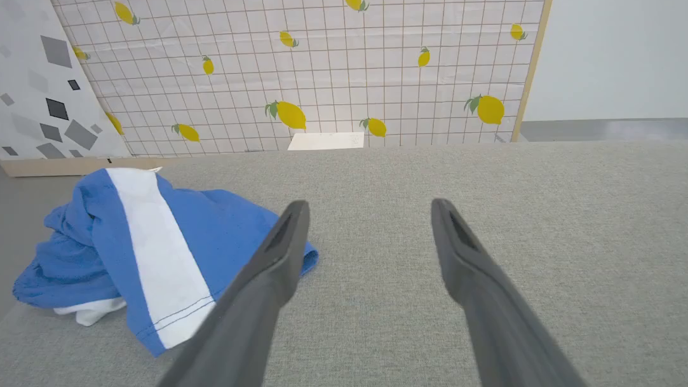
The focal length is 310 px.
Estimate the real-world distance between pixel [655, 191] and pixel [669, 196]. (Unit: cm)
~1.3 cm.
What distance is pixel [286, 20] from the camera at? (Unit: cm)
~77.4 cm.
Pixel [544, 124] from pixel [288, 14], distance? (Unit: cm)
~92.4 cm.
